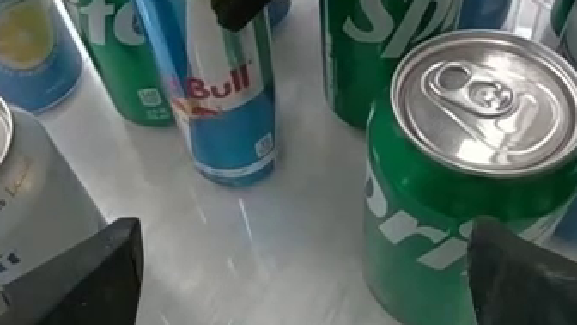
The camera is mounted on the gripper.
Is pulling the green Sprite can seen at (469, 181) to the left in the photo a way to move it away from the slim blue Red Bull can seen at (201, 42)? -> no
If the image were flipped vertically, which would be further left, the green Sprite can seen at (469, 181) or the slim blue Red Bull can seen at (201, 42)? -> the slim blue Red Bull can
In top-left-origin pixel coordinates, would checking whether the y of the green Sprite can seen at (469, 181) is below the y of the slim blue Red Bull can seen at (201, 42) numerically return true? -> no
